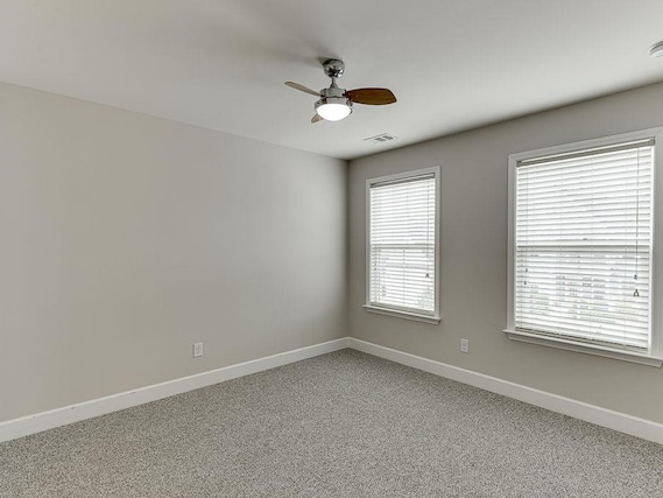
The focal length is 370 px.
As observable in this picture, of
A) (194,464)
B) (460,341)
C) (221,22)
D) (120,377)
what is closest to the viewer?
(221,22)

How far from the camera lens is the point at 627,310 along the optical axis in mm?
2666

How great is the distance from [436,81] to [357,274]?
2.72 metres

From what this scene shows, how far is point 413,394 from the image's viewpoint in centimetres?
333

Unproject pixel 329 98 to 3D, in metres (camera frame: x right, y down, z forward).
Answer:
(-0.01, -0.90, 2.20)

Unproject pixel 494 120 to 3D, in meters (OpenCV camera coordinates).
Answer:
(1.46, -1.15, 3.31)

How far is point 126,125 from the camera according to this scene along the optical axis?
306 cm

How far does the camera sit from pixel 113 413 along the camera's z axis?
2.95m

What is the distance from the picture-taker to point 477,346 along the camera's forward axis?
3553mm

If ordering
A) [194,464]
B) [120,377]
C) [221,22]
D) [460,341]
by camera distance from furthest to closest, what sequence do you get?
[460,341] > [120,377] > [194,464] > [221,22]

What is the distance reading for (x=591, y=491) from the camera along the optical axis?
6.72 feet

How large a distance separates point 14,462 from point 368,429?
2.29 metres

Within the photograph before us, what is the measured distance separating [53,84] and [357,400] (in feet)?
11.0

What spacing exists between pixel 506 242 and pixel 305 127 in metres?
2.13

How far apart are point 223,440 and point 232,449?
15 cm

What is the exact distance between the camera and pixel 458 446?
250 centimetres

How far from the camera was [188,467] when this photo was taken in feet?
7.35

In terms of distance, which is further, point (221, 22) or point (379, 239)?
point (379, 239)

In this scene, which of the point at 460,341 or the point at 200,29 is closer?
the point at 200,29

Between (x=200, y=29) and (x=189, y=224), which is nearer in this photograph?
(x=200, y=29)

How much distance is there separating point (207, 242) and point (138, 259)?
0.64 meters

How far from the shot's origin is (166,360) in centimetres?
331

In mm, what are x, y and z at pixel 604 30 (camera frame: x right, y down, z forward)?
(1436, -1149, 1951)
